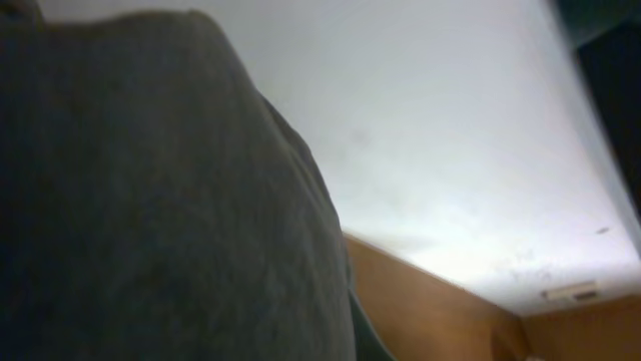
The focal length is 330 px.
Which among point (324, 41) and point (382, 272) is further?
point (382, 272)

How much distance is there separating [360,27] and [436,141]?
18.3 centimetres

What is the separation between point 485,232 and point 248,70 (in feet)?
1.70

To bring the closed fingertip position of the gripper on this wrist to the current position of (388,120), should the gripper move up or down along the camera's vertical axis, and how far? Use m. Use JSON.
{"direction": "up", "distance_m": 0.102}

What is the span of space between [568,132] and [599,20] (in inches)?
5.99

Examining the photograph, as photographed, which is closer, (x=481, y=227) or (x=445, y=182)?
(x=445, y=182)

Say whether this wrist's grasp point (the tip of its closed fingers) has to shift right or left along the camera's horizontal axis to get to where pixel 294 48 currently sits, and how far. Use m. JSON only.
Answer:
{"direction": "left", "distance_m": 0.023}

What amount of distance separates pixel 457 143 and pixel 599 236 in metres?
0.47

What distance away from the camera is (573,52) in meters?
0.31

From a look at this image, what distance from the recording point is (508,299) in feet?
3.10

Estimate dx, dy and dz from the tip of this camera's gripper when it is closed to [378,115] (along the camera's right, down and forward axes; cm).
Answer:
(6.4, -10.6, 26.7)

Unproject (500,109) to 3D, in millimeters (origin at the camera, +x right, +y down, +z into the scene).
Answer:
(200, -80, 362)

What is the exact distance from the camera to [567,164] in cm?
44.8

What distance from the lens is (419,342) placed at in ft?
1.93

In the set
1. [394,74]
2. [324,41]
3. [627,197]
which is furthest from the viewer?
[627,197]

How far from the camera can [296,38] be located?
0.937 ft

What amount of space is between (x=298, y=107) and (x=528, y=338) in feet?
3.77

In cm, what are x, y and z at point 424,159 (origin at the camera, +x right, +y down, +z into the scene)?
(13.5, -2.8, 42.8)

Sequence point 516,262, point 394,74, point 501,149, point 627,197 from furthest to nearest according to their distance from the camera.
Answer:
1. point 516,262
2. point 627,197
3. point 501,149
4. point 394,74

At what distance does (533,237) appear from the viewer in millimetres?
629

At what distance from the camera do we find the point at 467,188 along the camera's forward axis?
0.48m

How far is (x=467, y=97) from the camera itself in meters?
0.35

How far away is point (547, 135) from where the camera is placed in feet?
1.31

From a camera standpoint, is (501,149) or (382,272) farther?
(382,272)

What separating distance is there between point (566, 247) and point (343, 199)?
0.53 meters

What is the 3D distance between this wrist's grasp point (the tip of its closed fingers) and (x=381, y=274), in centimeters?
53.7

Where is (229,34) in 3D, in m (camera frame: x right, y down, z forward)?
(-0.080, -0.127, 0.281)
